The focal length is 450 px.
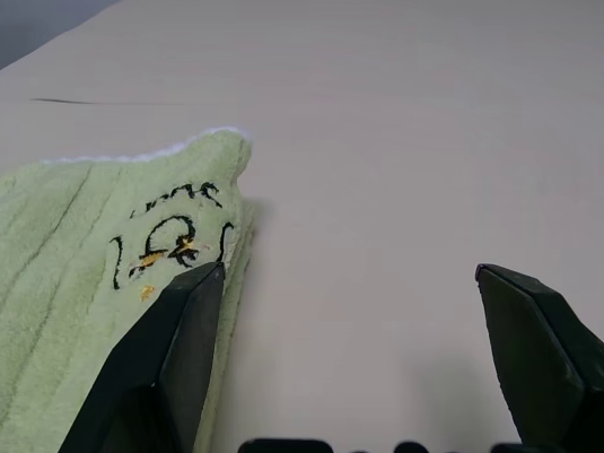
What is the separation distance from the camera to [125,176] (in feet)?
0.681

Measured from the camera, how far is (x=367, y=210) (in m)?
0.259

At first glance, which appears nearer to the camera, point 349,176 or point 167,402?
point 167,402

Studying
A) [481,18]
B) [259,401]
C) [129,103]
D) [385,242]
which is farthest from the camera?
[481,18]

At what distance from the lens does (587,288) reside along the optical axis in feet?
0.680

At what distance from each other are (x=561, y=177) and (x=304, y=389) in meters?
0.227

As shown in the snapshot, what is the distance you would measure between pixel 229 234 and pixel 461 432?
110mm

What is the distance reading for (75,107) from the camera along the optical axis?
37.9 cm

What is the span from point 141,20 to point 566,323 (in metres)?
0.669

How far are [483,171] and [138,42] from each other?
0.435m

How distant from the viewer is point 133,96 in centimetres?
39.8

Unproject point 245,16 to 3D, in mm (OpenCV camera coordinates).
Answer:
(-80, -298, 638)

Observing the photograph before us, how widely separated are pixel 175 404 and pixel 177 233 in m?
0.096

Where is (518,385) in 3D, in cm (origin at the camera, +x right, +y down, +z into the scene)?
(4.7, 3.5, 9.5)

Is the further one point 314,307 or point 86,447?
point 314,307

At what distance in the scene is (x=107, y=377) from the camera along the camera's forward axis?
0.076 metres

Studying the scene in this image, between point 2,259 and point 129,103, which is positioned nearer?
point 2,259

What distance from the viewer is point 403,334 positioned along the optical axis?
18.6cm

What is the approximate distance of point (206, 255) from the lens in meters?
0.163

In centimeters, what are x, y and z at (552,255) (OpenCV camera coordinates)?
(12.9, 1.5, 22.6)

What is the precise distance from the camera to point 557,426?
7.9 centimetres

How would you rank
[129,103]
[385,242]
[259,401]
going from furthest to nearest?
[129,103]
[385,242]
[259,401]

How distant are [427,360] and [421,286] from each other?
43 millimetres
